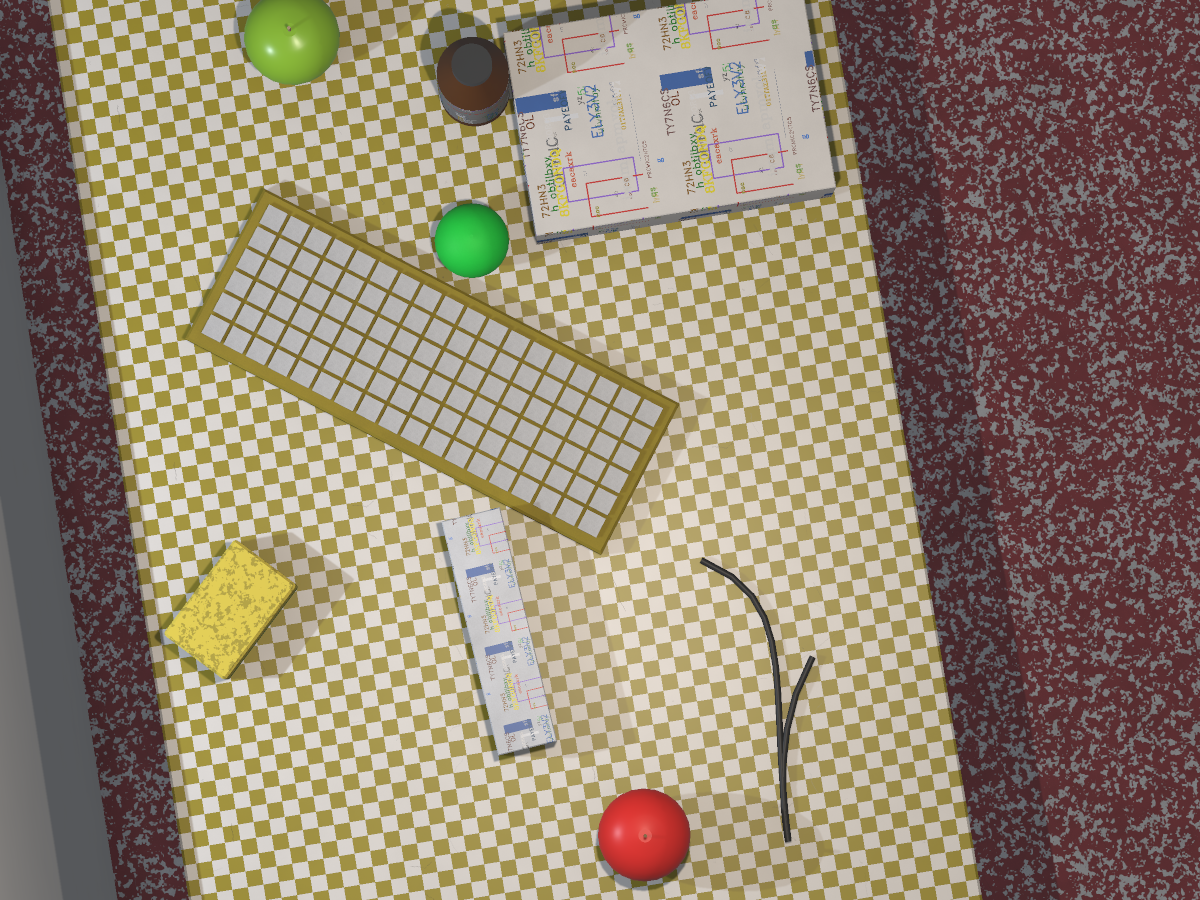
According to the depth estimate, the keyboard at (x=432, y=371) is three hundred fifty centimetres from the camera.
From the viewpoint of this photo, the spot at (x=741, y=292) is three hundred fifty-two centimetres away.
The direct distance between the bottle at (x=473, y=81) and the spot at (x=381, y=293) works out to twenty centimetres.
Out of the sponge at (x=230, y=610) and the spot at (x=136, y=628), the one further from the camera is the spot at (x=136, y=628).
